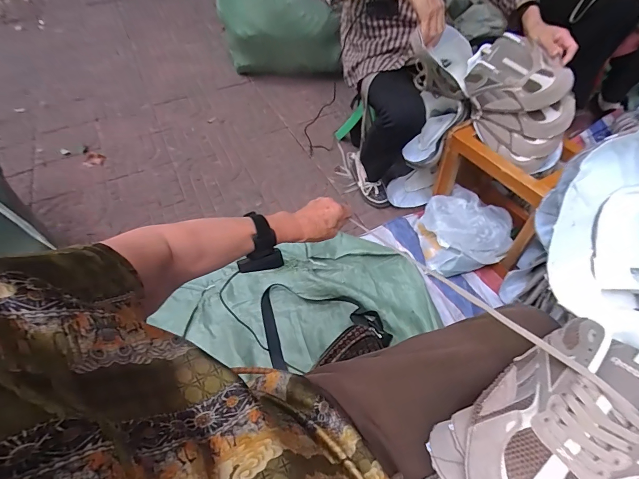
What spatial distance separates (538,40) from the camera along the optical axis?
714 millimetres

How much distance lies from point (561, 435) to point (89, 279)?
1.374ft

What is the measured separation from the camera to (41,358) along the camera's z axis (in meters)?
0.22

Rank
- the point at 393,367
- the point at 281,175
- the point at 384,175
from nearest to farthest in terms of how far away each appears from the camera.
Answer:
the point at 393,367 < the point at 384,175 < the point at 281,175

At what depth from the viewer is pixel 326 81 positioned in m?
1.54

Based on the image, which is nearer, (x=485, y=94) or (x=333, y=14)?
(x=485, y=94)

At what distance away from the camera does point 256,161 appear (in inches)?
54.90

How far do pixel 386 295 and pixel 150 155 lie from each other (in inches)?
39.71

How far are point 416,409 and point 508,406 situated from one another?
107 millimetres

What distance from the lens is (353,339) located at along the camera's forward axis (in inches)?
29.89

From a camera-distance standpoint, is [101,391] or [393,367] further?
[393,367]

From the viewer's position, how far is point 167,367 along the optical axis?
277mm

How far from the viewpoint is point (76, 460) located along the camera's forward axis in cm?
18.4

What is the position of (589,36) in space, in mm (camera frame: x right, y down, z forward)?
(864, -650, 1059)

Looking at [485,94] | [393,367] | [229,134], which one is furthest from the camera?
[229,134]

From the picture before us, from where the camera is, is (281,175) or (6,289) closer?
(6,289)

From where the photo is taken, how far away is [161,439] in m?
0.24

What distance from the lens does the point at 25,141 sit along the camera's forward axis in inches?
53.40

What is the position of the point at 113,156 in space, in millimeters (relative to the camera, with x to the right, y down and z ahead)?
(-801, -329, 1407)

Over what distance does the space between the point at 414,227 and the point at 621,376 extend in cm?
79.2

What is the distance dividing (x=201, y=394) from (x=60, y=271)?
0.477 feet

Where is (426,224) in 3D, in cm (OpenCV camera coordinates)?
(30.6, -4.2, 97.9)

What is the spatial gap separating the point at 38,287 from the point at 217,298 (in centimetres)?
76.2
